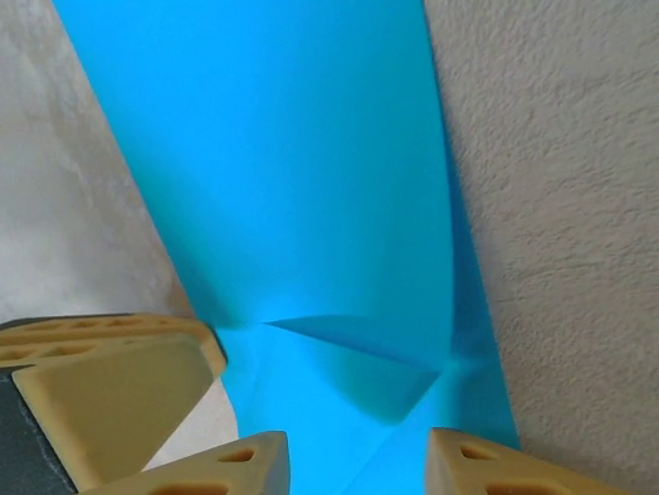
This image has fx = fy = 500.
The gripper should point straight at the blue sheet seen at (271, 100). How far must it move in each in-plane direction?
Left by 1.7 cm / up by 6.0 cm
What distance along the pointing axis separates the jaws from the blue sheet seen at (271, 100)?
2.8 cm
